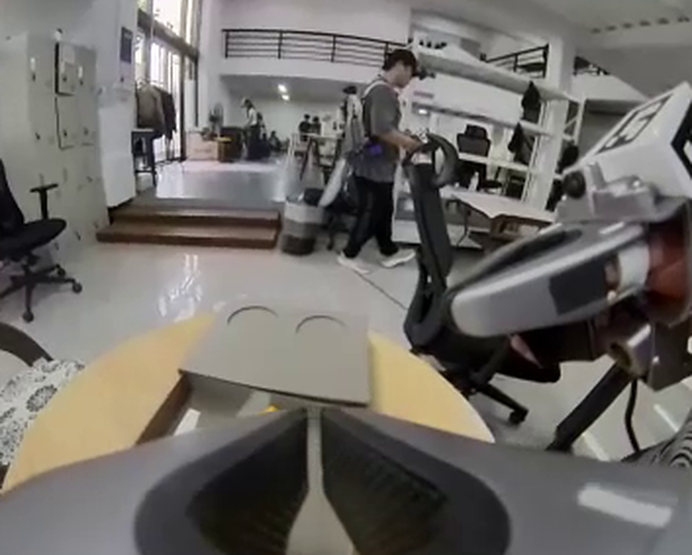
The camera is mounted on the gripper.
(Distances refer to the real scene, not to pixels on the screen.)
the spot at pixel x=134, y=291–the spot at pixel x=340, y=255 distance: 1.729 metres.
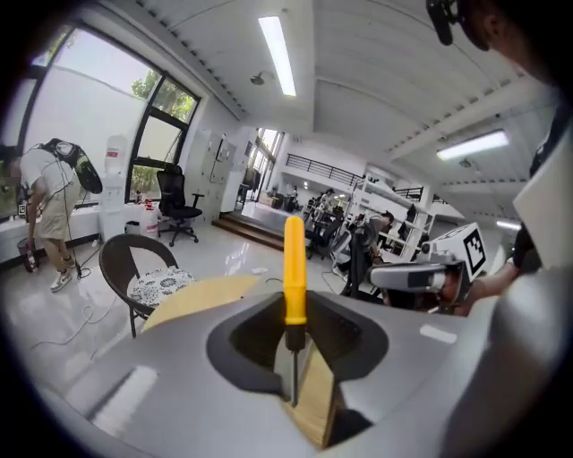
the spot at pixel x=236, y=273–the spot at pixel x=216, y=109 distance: 3.199 metres.
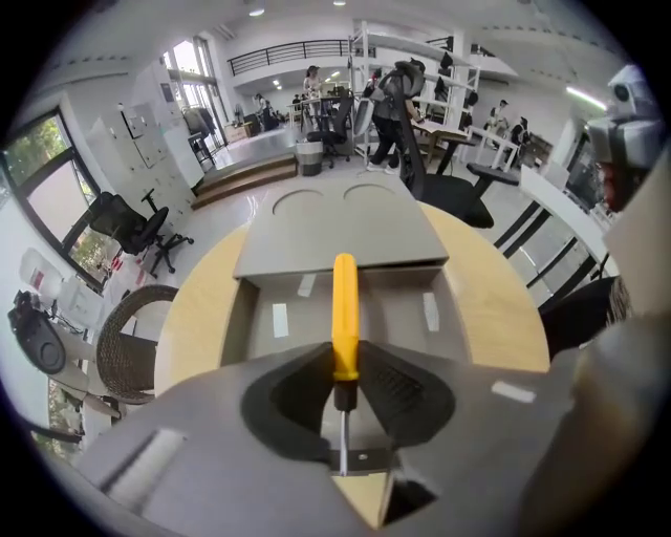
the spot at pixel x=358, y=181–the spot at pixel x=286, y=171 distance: 2.314 metres.
